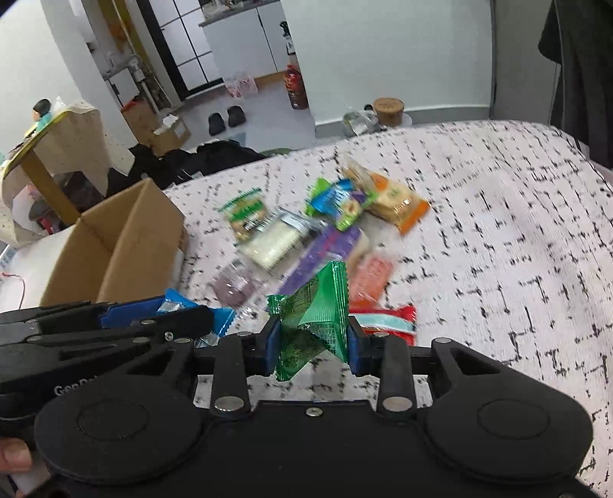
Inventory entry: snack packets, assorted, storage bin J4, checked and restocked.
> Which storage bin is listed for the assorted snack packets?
The assorted snack packets are listed in storage bin J4.
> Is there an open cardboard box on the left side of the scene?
Yes, an open cardboard box sits on the left.
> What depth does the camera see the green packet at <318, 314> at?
4.8 in
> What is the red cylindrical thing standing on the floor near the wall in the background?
It looks like a fire extinguisher.
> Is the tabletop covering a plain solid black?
No, it is white with a pattern of small dark marks.
